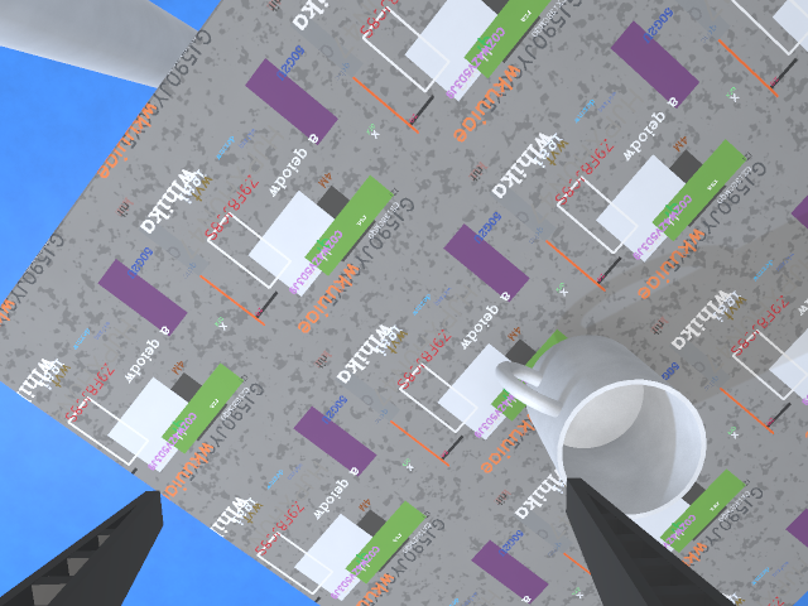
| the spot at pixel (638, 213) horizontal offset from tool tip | 17.2 cm to the right |
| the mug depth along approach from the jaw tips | 32.3 cm |
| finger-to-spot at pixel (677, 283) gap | 38.5 cm |
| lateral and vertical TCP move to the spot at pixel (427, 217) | 2.9 cm to the right, then 3.7 cm up |
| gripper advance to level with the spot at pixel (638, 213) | 32.7 cm |
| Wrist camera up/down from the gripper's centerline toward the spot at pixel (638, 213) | up |
